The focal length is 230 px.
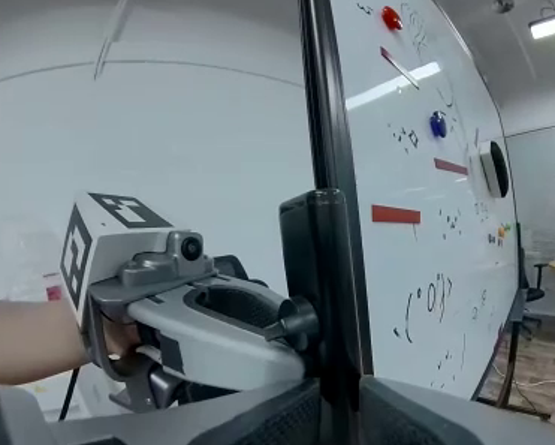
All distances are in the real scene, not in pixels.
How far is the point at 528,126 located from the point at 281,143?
3235 millimetres

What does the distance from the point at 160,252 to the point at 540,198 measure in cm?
358.0

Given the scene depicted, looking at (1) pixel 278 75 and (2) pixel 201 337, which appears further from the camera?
(1) pixel 278 75

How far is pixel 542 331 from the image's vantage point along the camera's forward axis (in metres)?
1.13

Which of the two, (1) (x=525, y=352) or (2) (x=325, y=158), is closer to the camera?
(2) (x=325, y=158)

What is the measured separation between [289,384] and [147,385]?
9.6cm

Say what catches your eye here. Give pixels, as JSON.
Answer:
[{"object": "tall white whiteboard", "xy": [421, 156]}]

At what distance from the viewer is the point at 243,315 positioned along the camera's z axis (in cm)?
15.2

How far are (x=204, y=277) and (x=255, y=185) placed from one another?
3.689 feet

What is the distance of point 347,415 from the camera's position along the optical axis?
0.260 feet

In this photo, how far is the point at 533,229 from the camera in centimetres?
169.3

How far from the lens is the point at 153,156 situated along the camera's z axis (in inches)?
43.59

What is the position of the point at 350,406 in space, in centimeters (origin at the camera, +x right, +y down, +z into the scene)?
(3.0, 8.6, 8.0)

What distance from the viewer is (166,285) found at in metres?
0.14

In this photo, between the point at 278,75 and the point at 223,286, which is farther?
the point at 278,75

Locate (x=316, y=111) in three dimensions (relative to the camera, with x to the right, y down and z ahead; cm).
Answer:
(1.8, -6.0, 11.7)

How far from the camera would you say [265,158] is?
1.32 metres

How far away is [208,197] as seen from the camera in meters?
1.17
